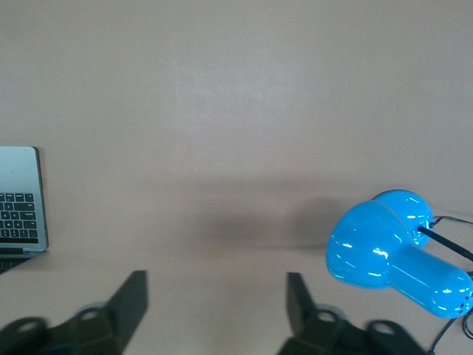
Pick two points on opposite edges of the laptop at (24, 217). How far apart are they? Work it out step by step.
Physical size ≈ 23.3 cm
Edges: (24, 146), (24, 261)
Apparent size = 261 - 146 = 115 px
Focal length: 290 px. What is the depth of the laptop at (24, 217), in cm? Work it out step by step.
Distance from the camera = focal length * physical size / apparent size = 290 * 23.3 / 115 = 58.8 cm
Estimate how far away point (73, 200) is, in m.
0.565
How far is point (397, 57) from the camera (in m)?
0.513
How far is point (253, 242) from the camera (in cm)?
57.4
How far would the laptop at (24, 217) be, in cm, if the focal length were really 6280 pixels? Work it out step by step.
Distance from the camera = focal length * physical size / apparent size = 6280 * 23.3 / 115 = 1272.4 cm
